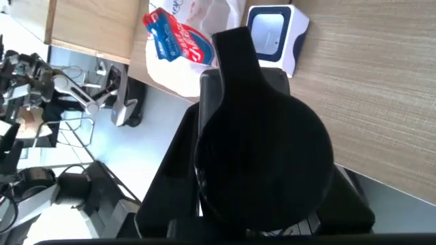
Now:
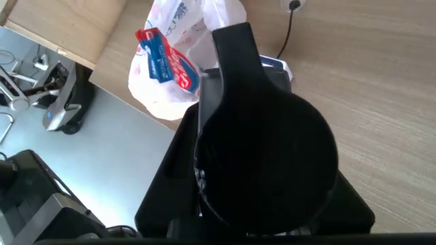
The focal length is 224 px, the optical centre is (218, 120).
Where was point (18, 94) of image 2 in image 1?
[88, 100]
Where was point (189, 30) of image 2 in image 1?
[198, 1]
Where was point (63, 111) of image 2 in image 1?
[124, 108]
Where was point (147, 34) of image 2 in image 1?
[152, 17]
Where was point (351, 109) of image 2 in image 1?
[386, 41]
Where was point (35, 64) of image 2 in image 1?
[97, 71]
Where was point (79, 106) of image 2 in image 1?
[136, 100]
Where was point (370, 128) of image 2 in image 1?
[414, 59]
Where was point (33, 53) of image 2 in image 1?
[94, 63]
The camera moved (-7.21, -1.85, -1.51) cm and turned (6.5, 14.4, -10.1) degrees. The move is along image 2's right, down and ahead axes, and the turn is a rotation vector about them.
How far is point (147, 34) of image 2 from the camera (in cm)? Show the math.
Same point in image 1: (152, 17)
Lens distortion: small
Corrected for the turn = (152, 17) rotated by (-6.5, -14.4, 10.1) degrees = (109, 22)
Shift in x = 109 − 147 = -38 px
Pixels from centre = 109 − 218 = -109 px
Depth = (focal length × move right − pixels from centre × move ahead) ÷ shift = (224 × (-7.21) − (-109) × (-1.51)) ÷ (-38) = (-1615.04 − 164.59) ÷ (-38) = -1779.63 ÷ (-38) = 46.8 cm
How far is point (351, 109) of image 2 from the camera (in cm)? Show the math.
Same point in image 1: (386, 41)
Lens distortion: small
Corrected for the turn = (386, 41) rotated by (-6.5, -14.4, 10.1) degrees = (315, 98)
Shift in x = 315 − 351 = -36 px
Pixels from centre = 315 − 218 = 97 px
Depth = (focal length × move right − pixels from centre × move ahead) ÷ shift = (224 × (-7.21) − 97 × (-1.51)) ÷ (-36) = (-1615.04 − (-146.47)) ÷ (-36) = -1468.57 ÷ (-36) = 40.8 cm
